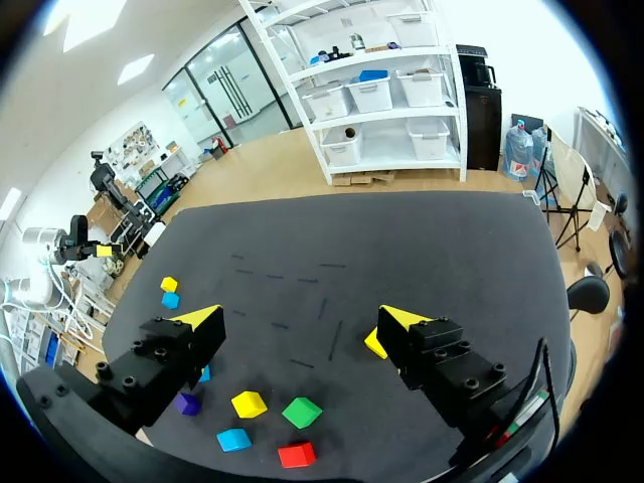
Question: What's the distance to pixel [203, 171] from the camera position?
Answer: 3.83m

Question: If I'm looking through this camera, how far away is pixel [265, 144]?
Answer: 3.28m

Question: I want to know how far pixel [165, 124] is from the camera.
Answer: 3.34m

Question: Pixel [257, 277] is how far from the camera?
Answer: 0.39m

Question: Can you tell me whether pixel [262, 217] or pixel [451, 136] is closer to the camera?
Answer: pixel [262, 217]

